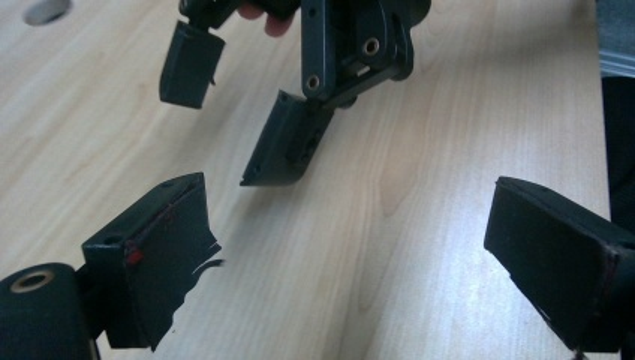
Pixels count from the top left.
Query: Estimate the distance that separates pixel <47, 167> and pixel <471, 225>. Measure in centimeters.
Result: Around 30.2 centimeters
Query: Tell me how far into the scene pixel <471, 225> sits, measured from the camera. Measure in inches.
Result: Around 7.7 inches
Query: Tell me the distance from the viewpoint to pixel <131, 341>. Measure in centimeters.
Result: Around 6.7 centimeters
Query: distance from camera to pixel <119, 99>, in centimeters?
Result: Around 27.1 centimeters
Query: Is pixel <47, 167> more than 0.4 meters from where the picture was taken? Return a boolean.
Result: False
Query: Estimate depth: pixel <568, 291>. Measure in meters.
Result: Around 0.069 meters
